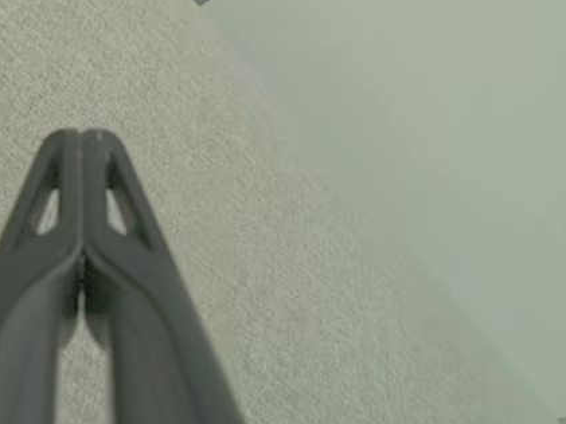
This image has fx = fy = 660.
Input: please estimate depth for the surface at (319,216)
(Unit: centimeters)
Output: 42.4
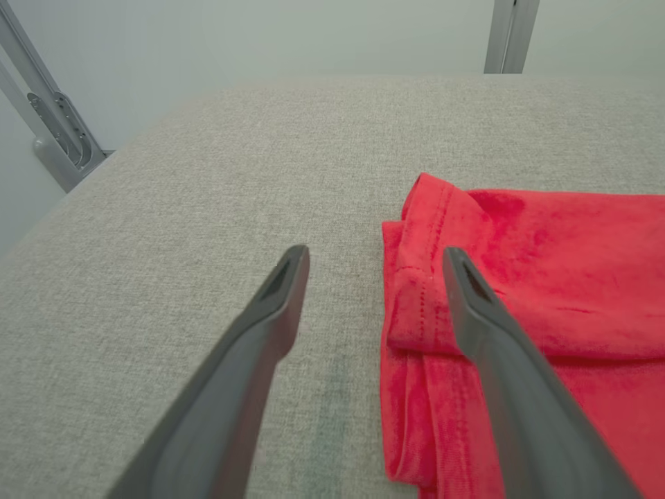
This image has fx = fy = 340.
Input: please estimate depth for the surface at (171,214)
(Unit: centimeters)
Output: 22.8
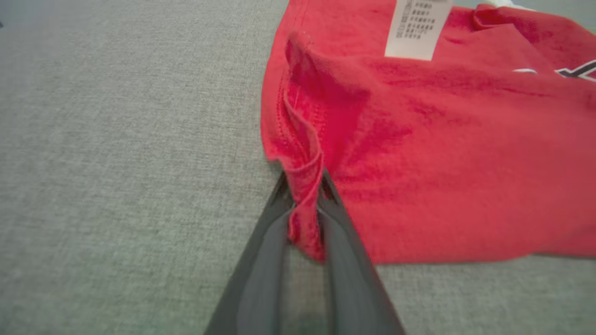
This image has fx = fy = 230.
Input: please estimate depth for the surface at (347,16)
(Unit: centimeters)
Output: 16.1
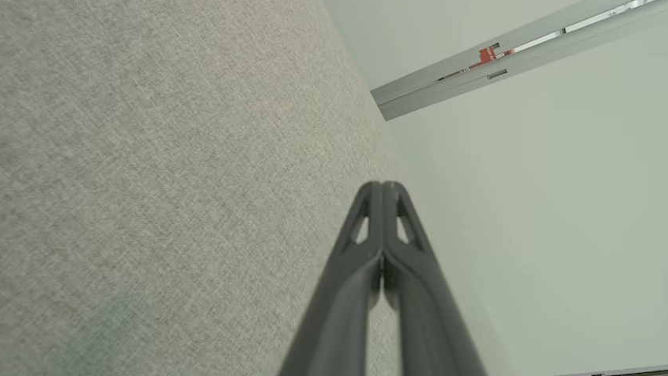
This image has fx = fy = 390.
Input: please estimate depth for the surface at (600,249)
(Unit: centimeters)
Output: 83.2
